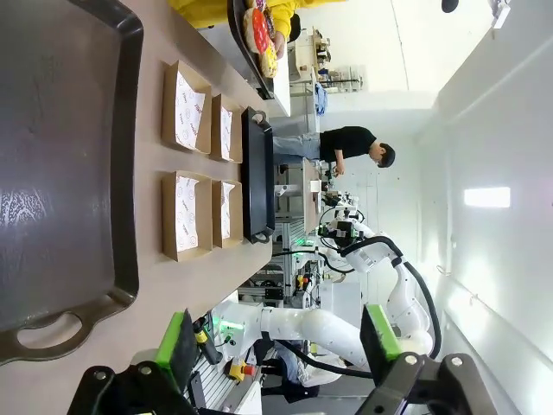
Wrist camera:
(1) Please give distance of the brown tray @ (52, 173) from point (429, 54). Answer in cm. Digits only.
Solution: 502.2
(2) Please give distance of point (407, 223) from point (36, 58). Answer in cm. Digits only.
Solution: 482.3
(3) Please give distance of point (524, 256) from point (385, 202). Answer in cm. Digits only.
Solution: 261.4
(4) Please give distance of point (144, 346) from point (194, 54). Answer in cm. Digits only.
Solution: 54.3
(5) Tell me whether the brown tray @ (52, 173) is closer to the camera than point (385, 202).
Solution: Yes
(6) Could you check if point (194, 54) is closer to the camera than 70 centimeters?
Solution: Yes
